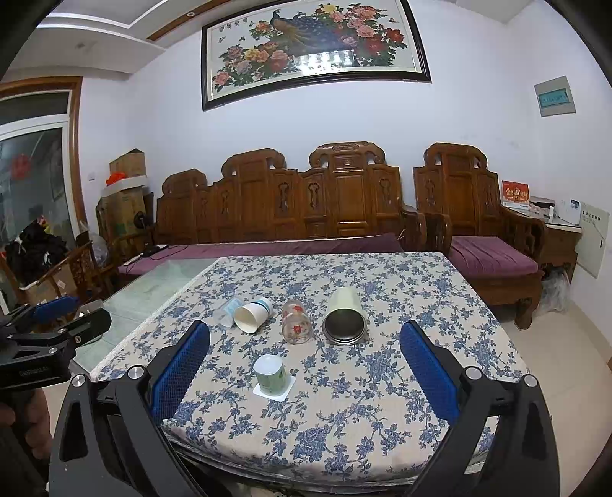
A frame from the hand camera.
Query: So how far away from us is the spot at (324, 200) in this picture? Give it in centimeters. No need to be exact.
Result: Roughly 158 centimeters
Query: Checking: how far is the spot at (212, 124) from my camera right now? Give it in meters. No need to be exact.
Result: Roughly 1.63 meters
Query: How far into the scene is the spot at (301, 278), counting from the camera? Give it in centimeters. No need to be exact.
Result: Roughly 79 centimeters
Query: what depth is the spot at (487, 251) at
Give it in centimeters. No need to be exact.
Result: Roughly 101 centimeters
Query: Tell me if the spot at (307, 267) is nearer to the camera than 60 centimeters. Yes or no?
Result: No
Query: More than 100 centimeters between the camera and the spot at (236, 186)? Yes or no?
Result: Yes
